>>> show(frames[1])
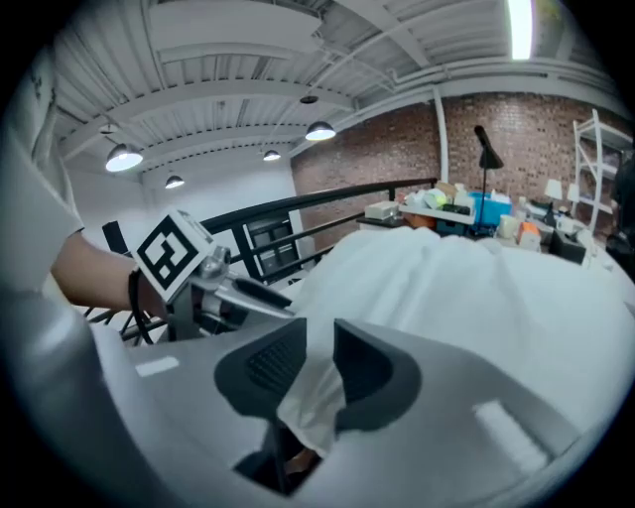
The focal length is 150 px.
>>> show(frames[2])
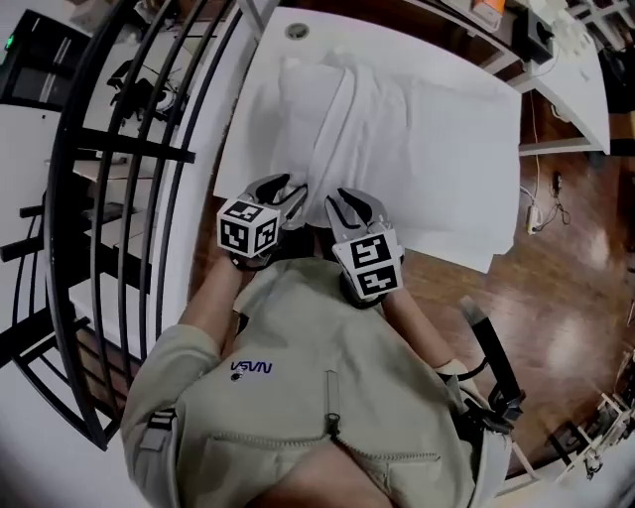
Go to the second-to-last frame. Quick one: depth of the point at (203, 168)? around 13.1 feet
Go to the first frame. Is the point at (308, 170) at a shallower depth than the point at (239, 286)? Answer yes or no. no
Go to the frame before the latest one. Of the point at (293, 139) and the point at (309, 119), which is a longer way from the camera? the point at (293, 139)
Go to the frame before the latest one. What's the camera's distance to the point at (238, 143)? around 13.5 feet
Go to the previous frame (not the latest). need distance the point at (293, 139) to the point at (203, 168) around 11.4 feet
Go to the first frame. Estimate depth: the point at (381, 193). around 10.2 feet
